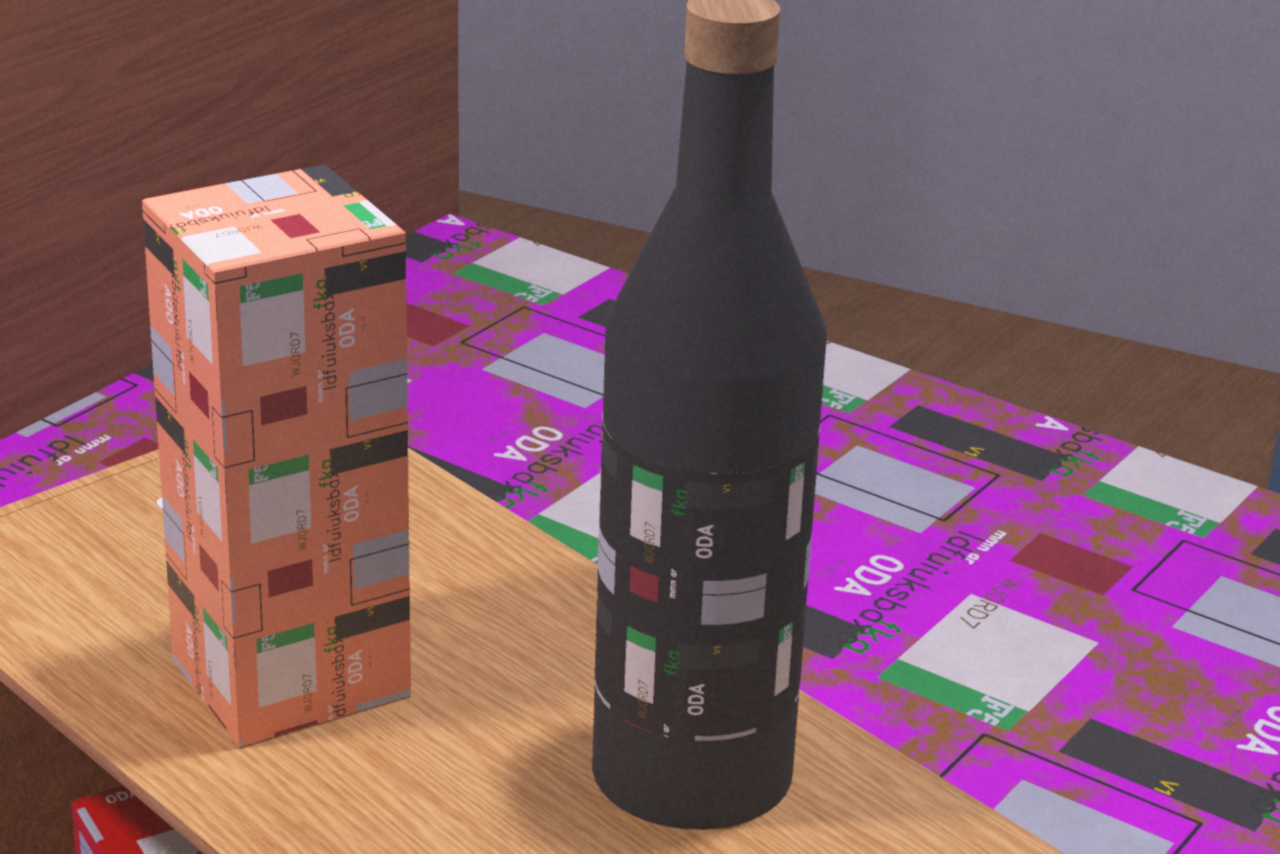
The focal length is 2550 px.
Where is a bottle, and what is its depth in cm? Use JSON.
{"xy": [709, 463], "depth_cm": 85.7}
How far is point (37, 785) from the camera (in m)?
1.179
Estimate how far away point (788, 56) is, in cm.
390.7
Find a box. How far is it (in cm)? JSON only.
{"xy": [282, 447], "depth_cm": 91.4}
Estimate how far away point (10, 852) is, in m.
1.183
